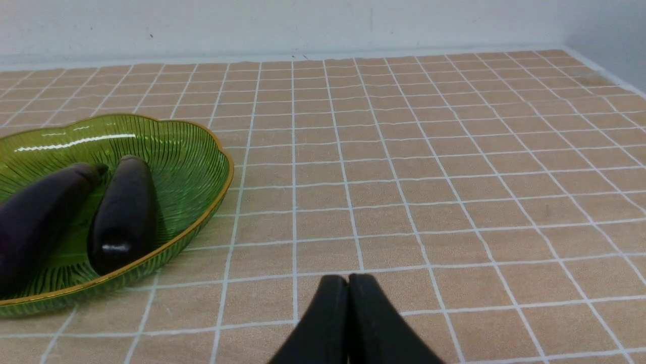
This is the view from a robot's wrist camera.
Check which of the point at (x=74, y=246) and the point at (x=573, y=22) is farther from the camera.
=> The point at (x=573, y=22)
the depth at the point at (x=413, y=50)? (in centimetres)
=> 72.5 cm
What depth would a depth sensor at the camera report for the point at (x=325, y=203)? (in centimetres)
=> 39.3 cm
